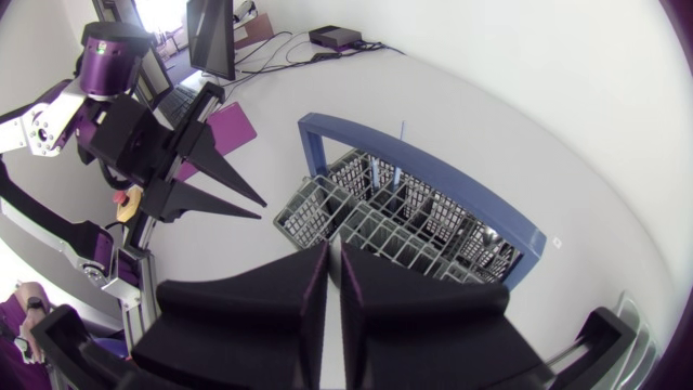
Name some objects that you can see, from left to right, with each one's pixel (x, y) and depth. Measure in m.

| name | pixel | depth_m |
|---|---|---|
| black keyboard | [177, 103] | 0.808 |
| black computer monitor | [210, 23] | 0.670 |
| purple notebook | [231, 128] | 0.608 |

